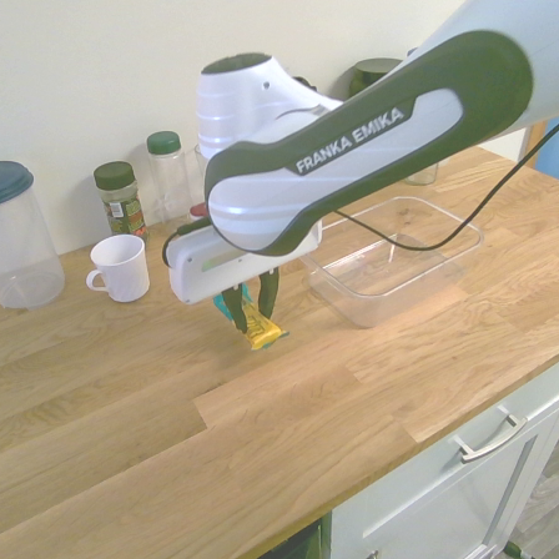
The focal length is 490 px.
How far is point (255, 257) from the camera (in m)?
0.580
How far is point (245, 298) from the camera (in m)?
0.618
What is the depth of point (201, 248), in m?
0.530
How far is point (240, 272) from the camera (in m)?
0.579
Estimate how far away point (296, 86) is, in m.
0.440
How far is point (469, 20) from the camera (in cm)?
27.2
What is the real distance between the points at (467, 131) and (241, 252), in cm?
32.6
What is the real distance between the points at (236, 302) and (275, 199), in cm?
27.6
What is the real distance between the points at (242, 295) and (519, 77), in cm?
41.2
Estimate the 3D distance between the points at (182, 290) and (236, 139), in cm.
18.2
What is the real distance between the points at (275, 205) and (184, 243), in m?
0.196
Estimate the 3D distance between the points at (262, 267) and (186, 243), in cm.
10.8
